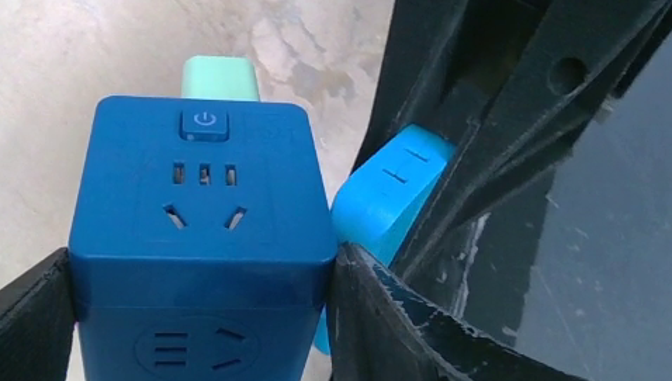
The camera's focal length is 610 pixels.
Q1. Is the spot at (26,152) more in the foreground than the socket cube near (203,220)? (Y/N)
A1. N

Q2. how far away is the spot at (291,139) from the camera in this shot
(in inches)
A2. 6.1 in

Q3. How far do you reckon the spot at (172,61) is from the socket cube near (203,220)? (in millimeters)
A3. 251 mm

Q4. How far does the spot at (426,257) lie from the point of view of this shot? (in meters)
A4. 0.189 m

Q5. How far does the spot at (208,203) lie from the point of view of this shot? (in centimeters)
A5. 13.6 cm

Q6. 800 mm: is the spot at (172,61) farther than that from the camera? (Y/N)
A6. N

